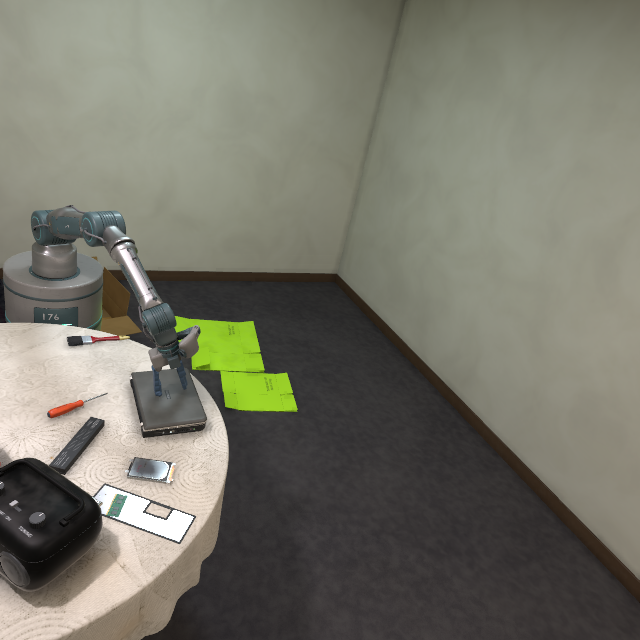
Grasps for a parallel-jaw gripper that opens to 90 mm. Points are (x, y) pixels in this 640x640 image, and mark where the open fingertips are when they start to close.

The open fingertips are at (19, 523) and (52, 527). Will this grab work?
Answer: Yes

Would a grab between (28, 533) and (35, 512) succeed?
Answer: Yes

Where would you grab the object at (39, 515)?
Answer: [[22, 525], [51, 520]]

